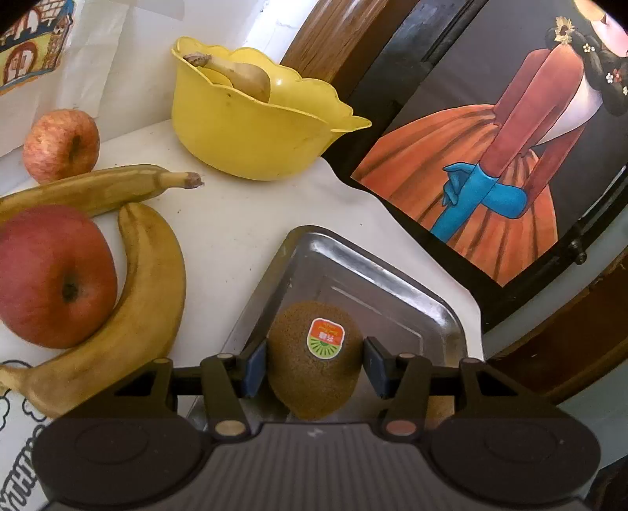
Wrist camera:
How far are pixel 518,91 and pixel 193,354 from each other?
Options: 208.1 centimeters | 122.3 centimeters | 71.9 centimeters
Answer:
71.9 centimeters
Say which is more distant from the camera: pixel 134,277 or pixel 488,124.
Options: pixel 488,124 | pixel 134,277
Answer:
pixel 488,124
Work out how far pixel 518,91 is from the camera's viewpoint.
Options: 41.6 centimeters | 181.8 centimeters | 87.0 centimeters
Answer:
41.6 centimeters
What's the distance from my viewpoint to pixel 193,354?
Options: 5.4 centimeters | 9.1 centimeters | 15.2 centimeters | 25.5 centimeters
Answer:
15.2 centimeters
For this image, is pixel 276,129 less than 43 centimeters away from the camera?
Options: No | Yes
Answer:
Yes
